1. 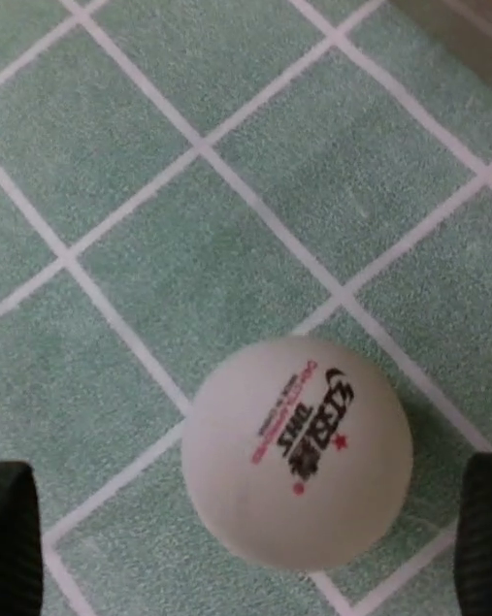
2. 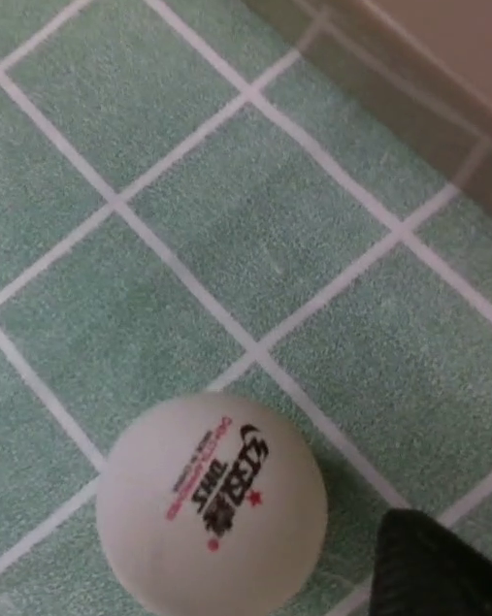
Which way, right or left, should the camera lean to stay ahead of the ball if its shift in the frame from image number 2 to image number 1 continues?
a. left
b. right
b

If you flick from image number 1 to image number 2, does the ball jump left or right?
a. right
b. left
b

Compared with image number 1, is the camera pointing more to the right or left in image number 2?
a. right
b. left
a

